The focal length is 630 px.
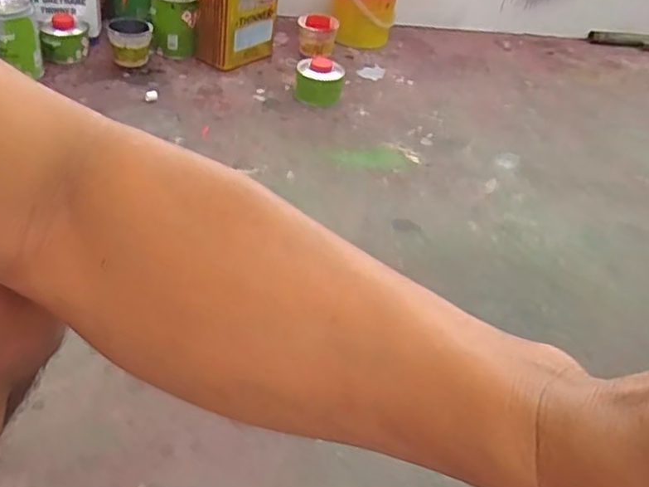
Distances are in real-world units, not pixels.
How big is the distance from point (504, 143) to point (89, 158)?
1.13 meters

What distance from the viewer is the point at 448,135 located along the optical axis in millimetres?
1294

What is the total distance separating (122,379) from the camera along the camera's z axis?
70.9cm

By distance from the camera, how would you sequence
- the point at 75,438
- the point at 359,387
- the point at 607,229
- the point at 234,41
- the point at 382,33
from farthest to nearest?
the point at 382,33, the point at 234,41, the point at 607,229, the point at 75,438, the point at 359,387

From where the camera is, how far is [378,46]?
61.72 inches

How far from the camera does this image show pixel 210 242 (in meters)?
0.23

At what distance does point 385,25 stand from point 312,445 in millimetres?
1112

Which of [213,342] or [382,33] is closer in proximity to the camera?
[213,342]

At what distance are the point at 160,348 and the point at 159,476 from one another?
455 millimetres

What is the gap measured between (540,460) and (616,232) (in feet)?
3.16

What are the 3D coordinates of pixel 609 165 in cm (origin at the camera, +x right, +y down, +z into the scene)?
(55.3, -15.2, 127.8)

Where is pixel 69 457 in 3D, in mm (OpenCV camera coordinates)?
(-265, 222, 634)

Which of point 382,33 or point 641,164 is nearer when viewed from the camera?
point 641,164

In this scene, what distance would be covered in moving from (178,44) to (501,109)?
2.354 feet

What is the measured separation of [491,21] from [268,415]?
1737 millimetres

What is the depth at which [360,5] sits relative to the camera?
1464mm

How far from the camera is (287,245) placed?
23.1cm

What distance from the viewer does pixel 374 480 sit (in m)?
0.68

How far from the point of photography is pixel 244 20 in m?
1.32

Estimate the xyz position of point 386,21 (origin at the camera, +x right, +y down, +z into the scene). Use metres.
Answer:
(0.146, -0.528, 1.511)

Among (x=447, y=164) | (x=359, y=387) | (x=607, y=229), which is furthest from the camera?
(x=447, y=164)

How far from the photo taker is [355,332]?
21.2 cm

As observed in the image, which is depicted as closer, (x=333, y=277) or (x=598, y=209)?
(x=333, y=277)
